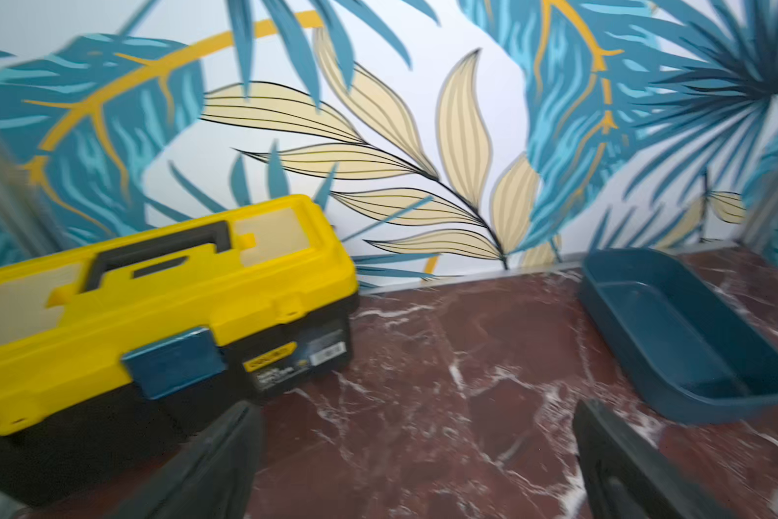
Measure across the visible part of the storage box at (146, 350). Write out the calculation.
Real size ≈ 21.7 cm
Edge pixels: (118, 238), (170, 445)
Apparent size = √((170 - 118)² + (445 - 238)²) = 213 px
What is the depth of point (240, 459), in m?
0.09
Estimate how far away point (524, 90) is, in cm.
46.7
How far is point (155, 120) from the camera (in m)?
0.40
